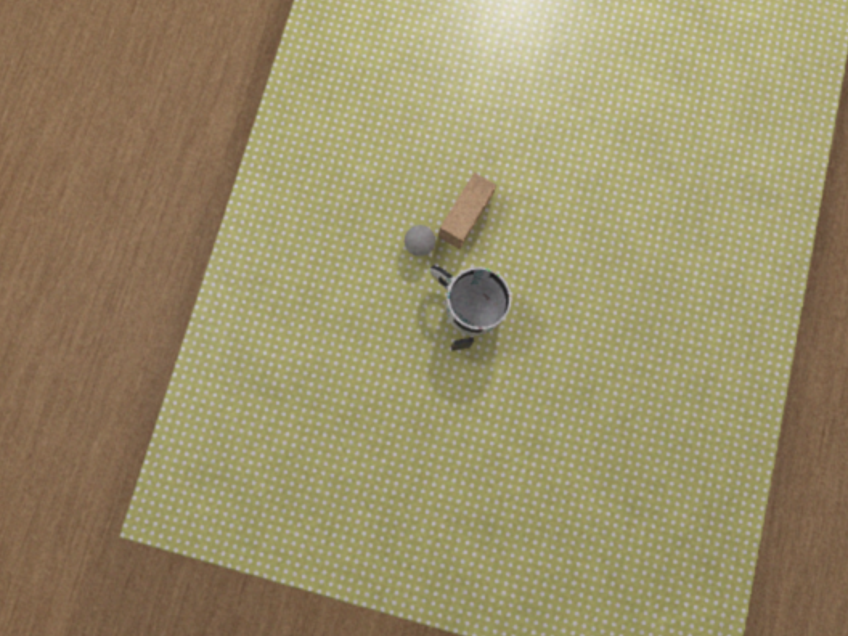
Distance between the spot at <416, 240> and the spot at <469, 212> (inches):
3
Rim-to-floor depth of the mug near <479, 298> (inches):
3
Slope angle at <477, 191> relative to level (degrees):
1
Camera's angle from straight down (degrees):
12
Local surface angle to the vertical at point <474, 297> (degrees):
90
